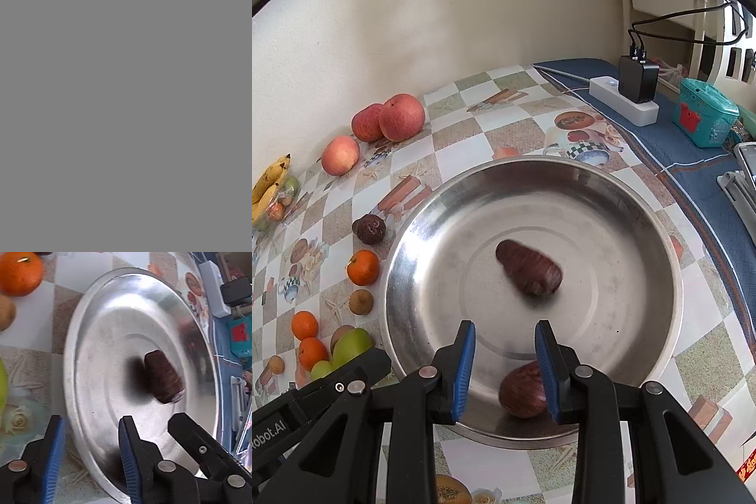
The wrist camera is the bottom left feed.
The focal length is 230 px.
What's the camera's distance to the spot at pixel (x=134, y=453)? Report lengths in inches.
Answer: About 3.7 in.
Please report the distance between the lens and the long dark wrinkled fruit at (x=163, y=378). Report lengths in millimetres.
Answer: About 224 mm.
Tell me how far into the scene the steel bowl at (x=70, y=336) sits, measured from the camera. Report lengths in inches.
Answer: About 5.7 in.
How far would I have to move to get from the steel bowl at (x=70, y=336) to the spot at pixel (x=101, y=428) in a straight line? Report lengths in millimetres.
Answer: About 87 mm.
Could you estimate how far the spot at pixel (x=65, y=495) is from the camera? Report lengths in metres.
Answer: About 0.160 m.
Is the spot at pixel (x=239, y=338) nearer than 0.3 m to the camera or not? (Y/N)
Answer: N.
